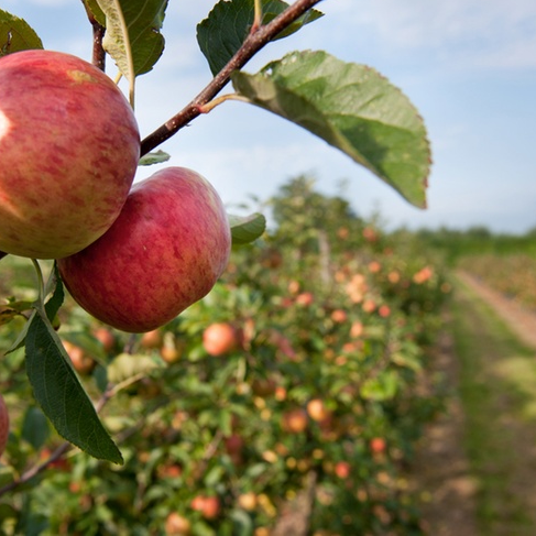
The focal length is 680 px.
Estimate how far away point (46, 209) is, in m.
0.247
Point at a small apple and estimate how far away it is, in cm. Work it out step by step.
Location: (39, 153)
Edge pixels: (14, 252), (63, 54)
Apparent size = √((63 - 14)² + (252 - 54)²) = 204 px
Actual size ≈ 7.5 cm
Distance from the camera = focal length × actual size / apparent size = 680 × 7.5 / 204 = 25.0 cm
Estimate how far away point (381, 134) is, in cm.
21.3
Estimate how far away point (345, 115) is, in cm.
21.7
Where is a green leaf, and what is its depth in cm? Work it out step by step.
Location: (348, 113)
Edge pixels: (236, 72), (429, 162)
Apparent size = √((429 - 236)² + (162 - 72)²) = 213 px
Actual size ≈ 6.8 cm
Distance from the camera = focal length × actual size / apparent size = 680 × 6.8 / 213 = 21.7 cm
